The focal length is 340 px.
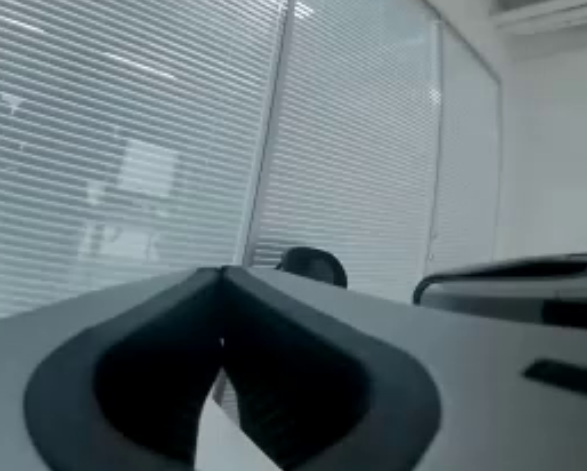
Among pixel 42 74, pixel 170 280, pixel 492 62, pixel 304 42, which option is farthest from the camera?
pixel 492 62

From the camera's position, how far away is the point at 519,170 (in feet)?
8.72

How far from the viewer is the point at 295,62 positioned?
3.314 feet

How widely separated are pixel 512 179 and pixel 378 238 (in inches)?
76.33

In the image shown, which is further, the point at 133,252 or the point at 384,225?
the point at 384,225

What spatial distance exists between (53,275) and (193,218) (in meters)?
0.37

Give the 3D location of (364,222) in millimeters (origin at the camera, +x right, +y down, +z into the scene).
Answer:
(273, -43, 1377)

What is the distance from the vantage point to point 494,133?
2.36 m

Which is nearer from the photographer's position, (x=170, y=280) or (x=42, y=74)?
(x=170, y=280)

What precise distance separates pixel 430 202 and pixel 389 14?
92.6 cm

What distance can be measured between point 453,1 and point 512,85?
1.18 meters

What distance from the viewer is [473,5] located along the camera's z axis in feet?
6.60

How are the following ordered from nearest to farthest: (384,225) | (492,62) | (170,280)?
1. (170,280)
2. (384,225)
3. (492,62)

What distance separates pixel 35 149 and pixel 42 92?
12.7 cm

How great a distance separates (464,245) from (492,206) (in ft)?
1.78

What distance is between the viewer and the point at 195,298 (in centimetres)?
10.0

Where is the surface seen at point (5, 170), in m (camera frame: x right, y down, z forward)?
(-0.584, -0.093, 0.554)

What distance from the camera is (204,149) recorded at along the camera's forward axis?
33.96 inches

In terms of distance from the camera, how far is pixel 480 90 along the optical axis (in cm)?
212.8

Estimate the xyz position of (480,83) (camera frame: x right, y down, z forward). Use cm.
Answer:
(132.4, -93.7, 212.5)

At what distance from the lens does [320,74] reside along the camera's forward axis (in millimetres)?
1091

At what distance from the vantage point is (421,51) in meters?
1.54

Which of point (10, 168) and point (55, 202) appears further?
point (55, 202)
